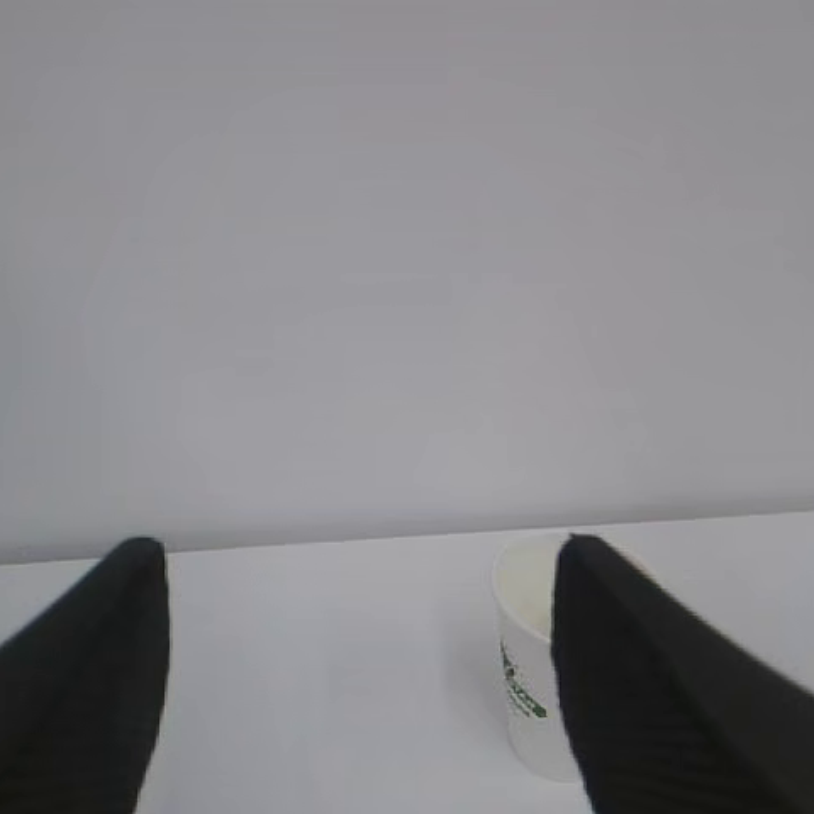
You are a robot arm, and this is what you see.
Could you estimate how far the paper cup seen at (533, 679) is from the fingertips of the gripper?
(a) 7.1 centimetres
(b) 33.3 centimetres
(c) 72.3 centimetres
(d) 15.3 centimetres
b
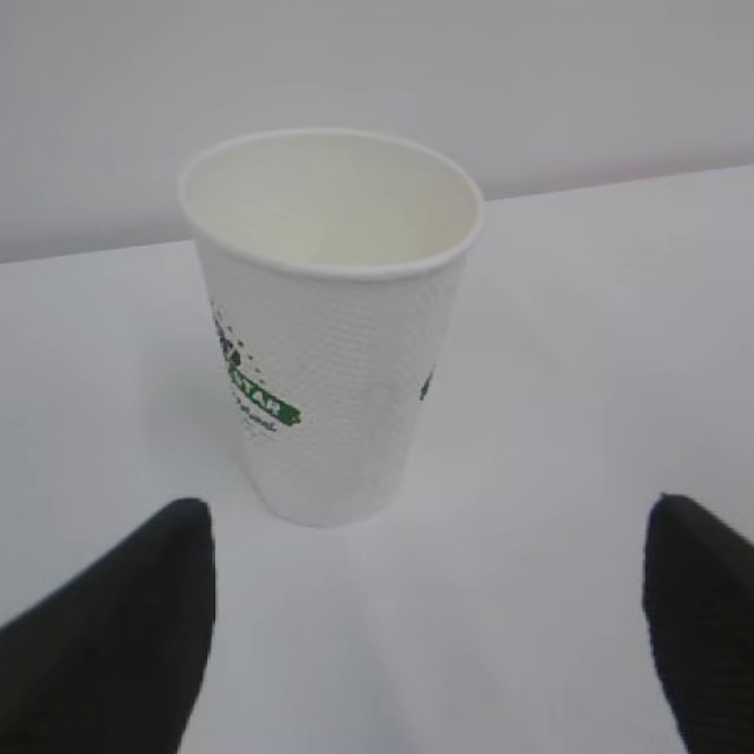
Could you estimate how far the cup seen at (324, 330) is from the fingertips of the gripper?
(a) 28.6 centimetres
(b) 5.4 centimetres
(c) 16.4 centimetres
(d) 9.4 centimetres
d
